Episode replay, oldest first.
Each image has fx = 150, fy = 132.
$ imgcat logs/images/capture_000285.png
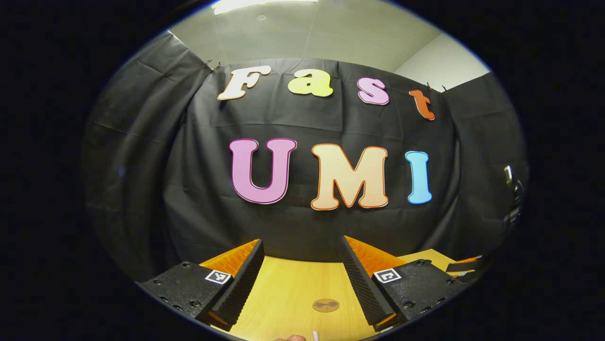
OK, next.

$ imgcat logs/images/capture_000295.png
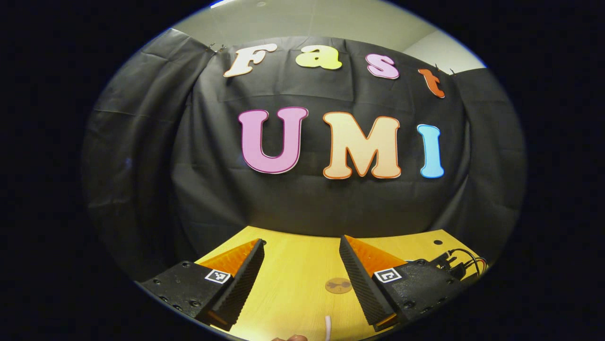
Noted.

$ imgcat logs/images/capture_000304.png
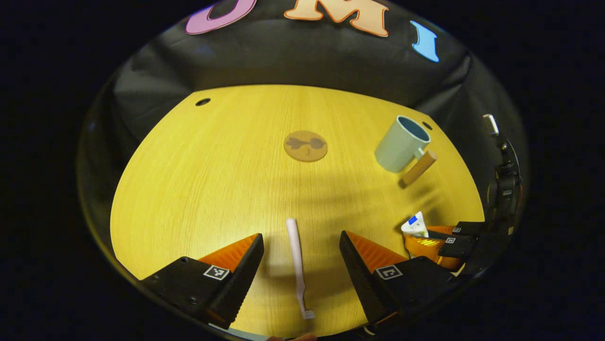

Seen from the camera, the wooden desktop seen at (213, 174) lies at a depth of 227 millimeters.
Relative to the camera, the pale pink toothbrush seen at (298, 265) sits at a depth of 149 millimeters.
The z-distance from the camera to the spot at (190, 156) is 246 millimeters.
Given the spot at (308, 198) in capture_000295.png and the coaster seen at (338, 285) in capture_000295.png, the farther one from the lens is the spot at (308, 198) in capture_000295.png.
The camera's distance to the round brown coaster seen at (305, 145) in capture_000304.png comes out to 281 millimeters.
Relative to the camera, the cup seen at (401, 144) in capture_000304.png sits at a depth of 206 millimeters.
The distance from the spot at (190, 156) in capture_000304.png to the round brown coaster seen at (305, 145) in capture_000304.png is 240 millimeters.
